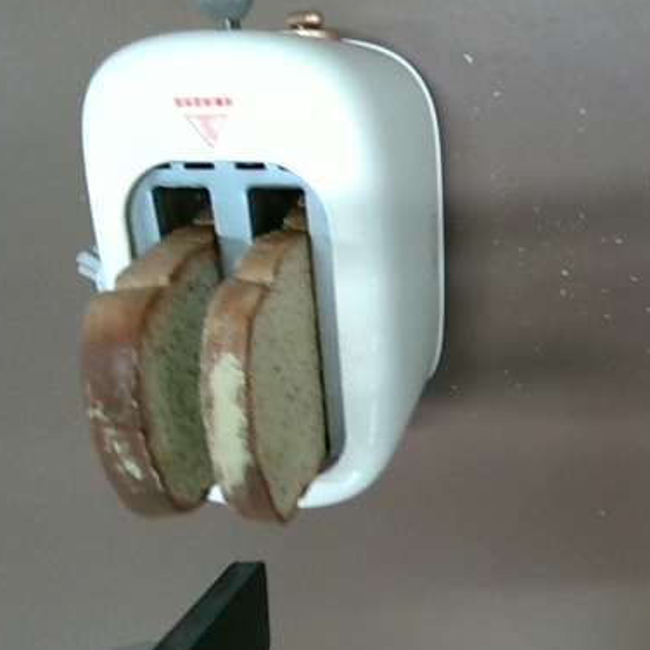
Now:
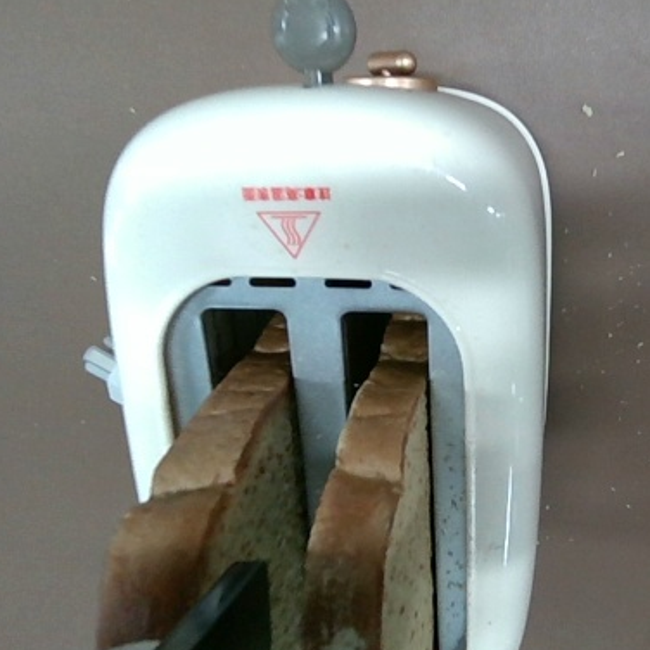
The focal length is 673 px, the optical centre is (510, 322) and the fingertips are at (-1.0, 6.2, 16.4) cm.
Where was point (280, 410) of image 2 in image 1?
[207, 256]
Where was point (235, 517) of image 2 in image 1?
[169, 308]
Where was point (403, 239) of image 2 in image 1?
[284, 133]
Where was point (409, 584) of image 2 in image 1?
[286, 359]
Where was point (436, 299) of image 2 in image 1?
[309, 177]
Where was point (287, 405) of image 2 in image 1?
[213, 255]
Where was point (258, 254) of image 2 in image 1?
[187, 145]
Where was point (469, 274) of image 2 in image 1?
[331, 158]
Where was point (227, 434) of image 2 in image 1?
[165, 259]
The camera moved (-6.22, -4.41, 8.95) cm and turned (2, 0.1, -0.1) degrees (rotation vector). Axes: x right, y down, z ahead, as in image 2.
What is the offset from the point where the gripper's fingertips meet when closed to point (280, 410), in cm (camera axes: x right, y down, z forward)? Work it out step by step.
In image 1: (207, 256)
Lens distortion: small
With the camera's turn undone = (207, 256) rotated by (-2, -0.1, 0.1) degrees = (207, 279)
Parallax in y = 279 − 410 = -131 px
Pixels from centre = 279 − 322 = -43 px
Depth = (focal length × move down − pixels from centre × move ahead) / parallax = (673 × (-4.41) − (-43) × 8.95) / (-131) = (-2967.93 − (-384.85)) / (-131) = -2583.08 / (-131) = 19.7 cm
Right of the camera = (x − centre x) × depth / focal length = (280 − 510) × 19.7 / 673 = -6.7 cm
Down from the camera = (y − centre y) × depth / focal length = (410 − 322) × 19.7 / 673 = 2.6 cm
Offset = (right, down, depth) − fingertips = (-6.7, 2.6, 19.7) − (-1.0, 6.2, 16.4) = (-5.7, -3.6, 3.3) cm
Is that point where the fingertips would close? no
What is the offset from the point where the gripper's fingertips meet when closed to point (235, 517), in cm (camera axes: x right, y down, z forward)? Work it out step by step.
In image 1: (169, 308)
Lens distortion: small
With the camera's turn undone = (169, 308) rotated by (-2, -0.1, 0.1) degrees = (168, 331)
Parallax in y = 331 − 517 = -186 px
Pixels from centre = 331 − 322 = 9 px
Depth = (focal length × move down − pixels from centre × move ahead) / parallax = (673 × (-4.41) − 9 × 8.95) / (-186) = (-2967.93 − 80.55) / (-186) = -3048.48 / (-186) = 16.4 cm
Right of the camera = (x − centre x) × depth / focal length = (235 − 510) × 16.4 / 673 = -6.7 cm
Down from the camera = (y − centre y) × depth / focal length = (517 − 322) × 16.4 / 673 = 4.8 cm
Offset = (right, down, depth) − fingertips = (-6.7, 4.8, 16.4) − (-1.0, 6.2, 16.4) = (-5.7, -1.4, 0.0) cm
Is that point where the fingertips would close? no
